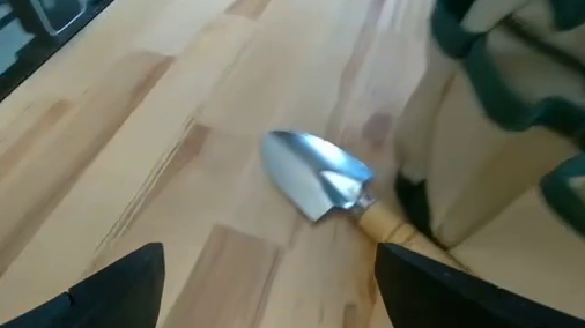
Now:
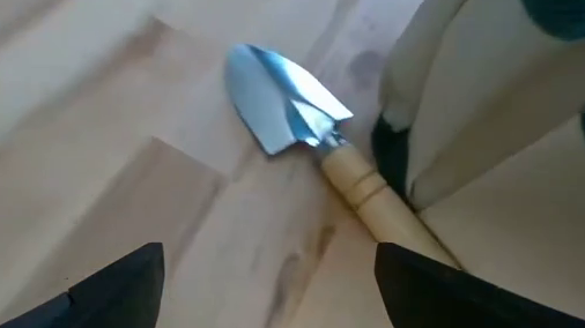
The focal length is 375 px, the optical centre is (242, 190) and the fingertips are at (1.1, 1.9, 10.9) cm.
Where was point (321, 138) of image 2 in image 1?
[353, 200]
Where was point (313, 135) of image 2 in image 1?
[346, 199]
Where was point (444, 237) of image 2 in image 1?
[475, 269]
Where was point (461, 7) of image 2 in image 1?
[446, 96]
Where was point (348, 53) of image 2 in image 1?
[360, 119]
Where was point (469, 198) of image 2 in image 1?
[489, 238]
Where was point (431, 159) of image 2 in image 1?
[450, 207]
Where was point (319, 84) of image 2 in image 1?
[342, 153]
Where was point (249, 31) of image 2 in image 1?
[275, 116]
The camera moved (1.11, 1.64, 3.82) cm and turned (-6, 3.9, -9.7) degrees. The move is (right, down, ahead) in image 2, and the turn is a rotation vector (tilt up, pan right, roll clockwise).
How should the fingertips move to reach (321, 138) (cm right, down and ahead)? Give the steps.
Match in image 1: (353, 200)
Lens distortion: small
With the camera's turn undone = (353, 200) rotated by (6, -3.9, 9.7) degrees = (326, 177)
Parallax in y = 177 - 138 = 39 px
Pixels from centre = 177 - 190 = -13 px
Depth = (focal length * move down - pixels from centre * move ahead) / parallax = (375 * 1.64 - (-13) * 3.82) / 39 = (615 - (-49.66)) / 39 = 664.66 / 39 = 17.0 cm
Right of the camera = (x - centre x) * depth / focal length = (321 - 242) * 17.0 / 375 = 3.6 cm
Down from the camera = (y - centre y) * depth / focal length = (138 - 190) * 17.0 / 375 = -2.4 cm
From the fingertips = (right, down, depth) - fingertips = (3.6, -2.4, 17.0) - (1.1, 1.9, 10.9) = (2.5, -4.3, 6.1) cm
Between the fingers? no
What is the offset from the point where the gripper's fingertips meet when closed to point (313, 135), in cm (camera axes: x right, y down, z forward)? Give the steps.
Match in image 1: (346, 199)
Lens distortion: small
With the camera's turn undone = (346, 199) rotated by (6, -3.9, 9.7) degrees = (319, 175)
Parallax in y = 175 - 135 = 40 px
Pixels from centre = 175 - 190 = -15 px
Depth = (focal length * move down - pixels from centre * move ahead) / parallax = (375 * 1.64 - (-15) * 3.82) / 40 = (615 - (-57.3)) / 40 = 672.3 / 40 = 16.8 cm
Right of the camera = (x - centre x) * depth / focal length = (313 - 242) * 16.8 / 375 = 3.2 cm
Down from the camera = (y - centre y) * depth / focal length = (135 - 190) * 16.8 / 375 = -2.5 cm
From the fingertips = (right, down, depth) - fingertips = (3.2, -2.5, 16.8) - (1.1, 1.9, 10.9) = (2.1, -4.4, 5.9) cm
Between the fingers? no
